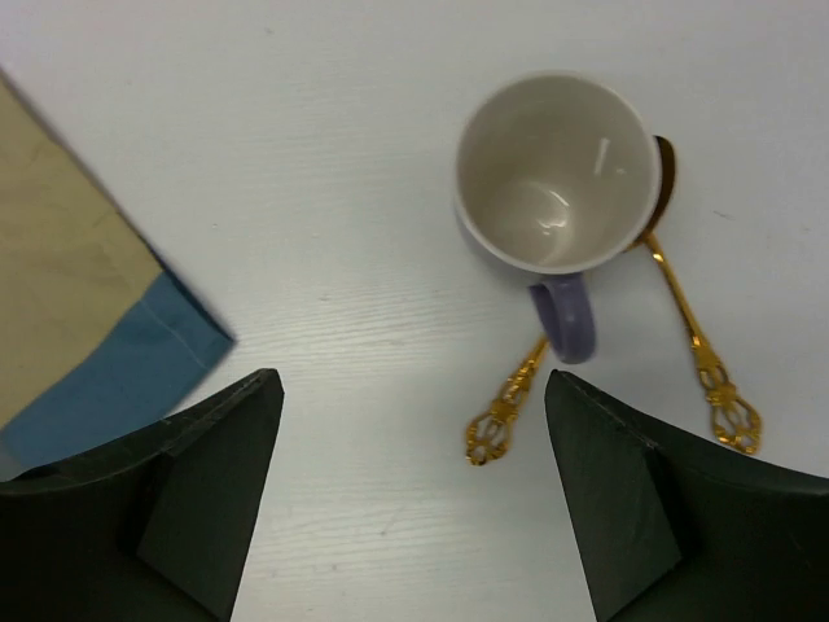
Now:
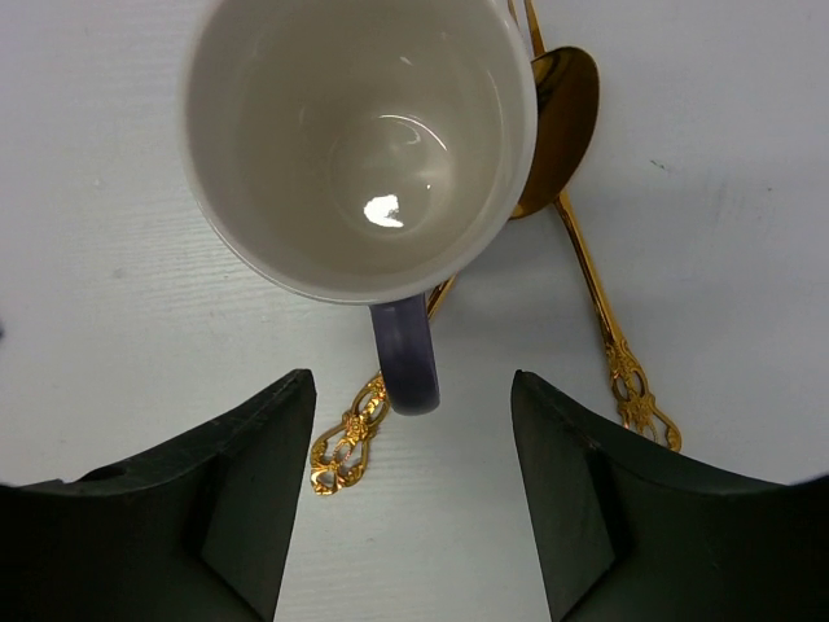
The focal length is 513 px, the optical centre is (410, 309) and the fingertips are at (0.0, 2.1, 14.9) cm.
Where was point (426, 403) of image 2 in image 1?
[588, 356]
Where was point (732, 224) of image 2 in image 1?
[781, 255]
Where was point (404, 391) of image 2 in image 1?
[573, 345]
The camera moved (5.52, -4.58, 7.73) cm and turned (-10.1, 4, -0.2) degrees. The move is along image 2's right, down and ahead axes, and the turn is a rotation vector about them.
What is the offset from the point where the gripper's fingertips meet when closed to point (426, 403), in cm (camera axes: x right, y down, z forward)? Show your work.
In image 1: (588, 356)
Lens distortion: small
Without the rotation = (588, 356) rotated by (10.1, -4, 0.2) degrees = (549, 266)
Shift in y = 266 − 403 = -137 px
Pixels from centre = 266 − 309 = -43 px
Depth = (focal length × move down − pixels from centre × move ahead) / shift = (513 × (-4.58) − (-43) × 7.73) / (-137) = (-2349.54 − (-332.39)) / (-137) = -2017.15 / (-137) = 14.7 cm
Right of the camera = (x − centre x) × depth / focal length = (426 − 410) × 14.7 / 513 = 0.5 cm
Down from the camera = (y − centre y) × depth / focal length = (403 − 309) × 14.7 / 513 = 2.7 cm
From the fingertips = (right, down, depth) − fingertips = (0.5, 2.7, 14.7) − (0.0, 2.1, 14.9) = (0.5, 0.6, -0.2) cm
Would closing now pinch that exact spot? yes
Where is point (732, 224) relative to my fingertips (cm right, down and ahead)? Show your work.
In image 1: (781, 255)
Lens distortion: small
Without the rotation = (781, 255) rotated by (10.1, -4, 0.2) degrees = (741, 167)
Shift in y = 167 − 224 = -57 px
Pixels from centre = 167 − 309 = -142 px
Depth = (focal length × move down − pixels from centre × move ahead) / shift = (513 × (-4.58) − (-142) × 7.73) / (-57) = (-2349.54 − (-1097.66)) / (-57) = -1251.88 / (-57) = 22.0 cm
Right of the camera ≈ 14.1 cm
Down from the camera ≈ -3.6 cm
From the fingertips = (right, down, depth) − fingertips = (14.1, -3.6, 22.0) − (0.0, 2.1, 14.9) = (14.1, -5.7, 7.1) cm
Would closing now pinch that exact spot? no
